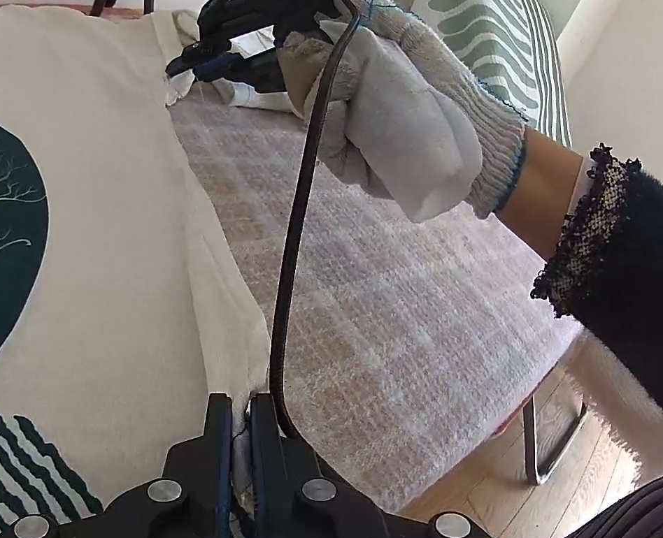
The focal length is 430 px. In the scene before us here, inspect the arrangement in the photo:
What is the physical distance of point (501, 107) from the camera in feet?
0.609

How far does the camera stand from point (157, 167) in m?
0.214

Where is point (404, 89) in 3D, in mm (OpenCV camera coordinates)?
(35, -78, 176)

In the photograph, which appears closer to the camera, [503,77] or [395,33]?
[395,33]

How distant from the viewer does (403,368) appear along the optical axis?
0.199m

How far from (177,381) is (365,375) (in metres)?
0.082

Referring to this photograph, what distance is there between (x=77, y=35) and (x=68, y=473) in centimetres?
38.2

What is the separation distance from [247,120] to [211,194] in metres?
0.109

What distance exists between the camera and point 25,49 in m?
0.251

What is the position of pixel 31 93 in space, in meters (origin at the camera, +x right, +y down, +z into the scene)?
(-0.186, -0.120, 0.210)

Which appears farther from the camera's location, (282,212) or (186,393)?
(282,212)

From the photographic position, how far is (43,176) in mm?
168

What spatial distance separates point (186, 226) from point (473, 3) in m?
0.703

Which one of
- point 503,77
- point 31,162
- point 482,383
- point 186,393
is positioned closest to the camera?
point 186,393

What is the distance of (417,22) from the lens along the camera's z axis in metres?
0.186

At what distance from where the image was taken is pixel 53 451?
0.098m

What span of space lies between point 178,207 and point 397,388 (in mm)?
135

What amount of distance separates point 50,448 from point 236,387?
0.064 metres

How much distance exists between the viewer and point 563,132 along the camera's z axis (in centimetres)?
91.2

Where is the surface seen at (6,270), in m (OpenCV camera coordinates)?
(-0.120, -0.001, 0.127)

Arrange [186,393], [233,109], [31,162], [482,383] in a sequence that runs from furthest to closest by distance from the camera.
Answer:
[233,109] → [482,383] → [31,162] → [186,393]

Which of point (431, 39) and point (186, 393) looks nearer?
point (186, 393)

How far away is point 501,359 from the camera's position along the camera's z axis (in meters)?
0.251
